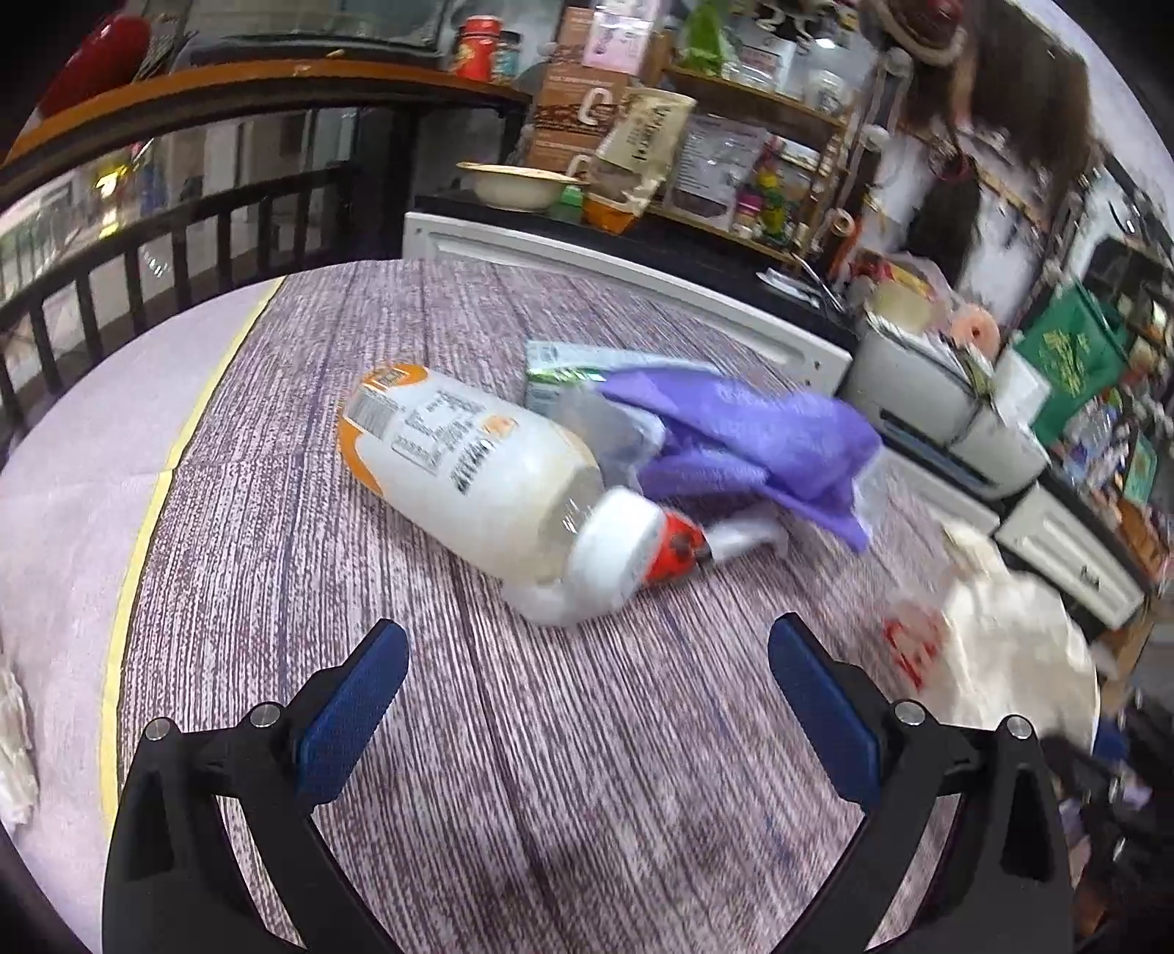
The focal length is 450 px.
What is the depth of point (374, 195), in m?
0.96
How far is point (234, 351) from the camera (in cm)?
25.7
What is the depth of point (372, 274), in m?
0.40
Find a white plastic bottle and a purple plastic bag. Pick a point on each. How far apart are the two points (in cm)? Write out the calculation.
White plastic bottle: at (491, 478), depth ≈ 14.0 cm
Purple plastic bag: at (797, 448), depth ≈ 16.2 cm
Offset in the image plane ≈ 11.3 cm
Depth offset = 16.2 − 14.0 = 2.2 cm
Distance = √(offset in the image plane² + depth offset²) = √(11.3² + 2.2²) = 11.5 cm
